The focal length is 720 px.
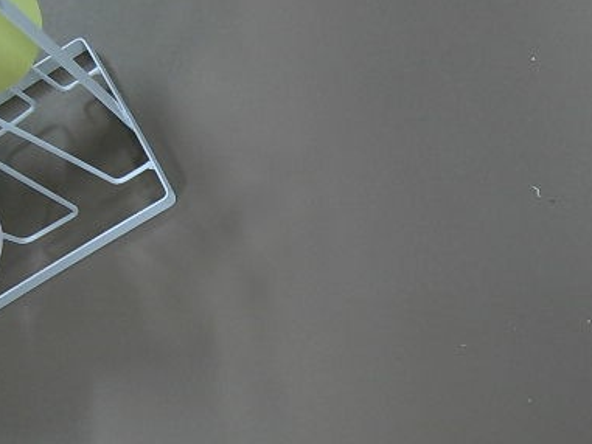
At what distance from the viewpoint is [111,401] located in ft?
1.494

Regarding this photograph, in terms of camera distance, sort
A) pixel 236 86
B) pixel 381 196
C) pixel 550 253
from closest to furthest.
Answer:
pixel 550 253, pixel 381 196, pixel 236 86

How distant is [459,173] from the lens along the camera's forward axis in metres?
0.451

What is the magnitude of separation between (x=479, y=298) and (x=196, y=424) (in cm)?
19.0

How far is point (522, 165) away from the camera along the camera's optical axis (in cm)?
44.5

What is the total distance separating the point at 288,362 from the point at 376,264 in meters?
0.082

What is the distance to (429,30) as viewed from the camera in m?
0.477

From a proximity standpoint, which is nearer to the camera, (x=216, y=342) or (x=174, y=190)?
(x=216, y=342)

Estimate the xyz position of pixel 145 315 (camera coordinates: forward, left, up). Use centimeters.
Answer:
(46.5, 9.6, -6.0)

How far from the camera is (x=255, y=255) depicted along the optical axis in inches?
18.17

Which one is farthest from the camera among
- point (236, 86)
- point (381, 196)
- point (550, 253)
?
point (236, 86)

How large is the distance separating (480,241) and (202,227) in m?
0.177

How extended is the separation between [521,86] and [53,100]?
1.020 ft

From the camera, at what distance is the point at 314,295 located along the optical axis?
0.448m

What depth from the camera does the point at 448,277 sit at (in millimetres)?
436

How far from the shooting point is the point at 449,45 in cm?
47.2

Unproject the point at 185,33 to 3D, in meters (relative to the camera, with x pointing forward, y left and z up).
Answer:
(0.508, 0.074, 0.127)

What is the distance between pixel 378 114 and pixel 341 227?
0.078 m

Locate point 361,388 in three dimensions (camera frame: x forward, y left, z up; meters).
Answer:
(0.429, -0.039, -0.101)

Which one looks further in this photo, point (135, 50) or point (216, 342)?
point (135, 50)

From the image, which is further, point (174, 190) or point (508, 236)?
point (174, 190)

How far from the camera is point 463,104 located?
0.461m

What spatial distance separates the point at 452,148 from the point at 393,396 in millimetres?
160
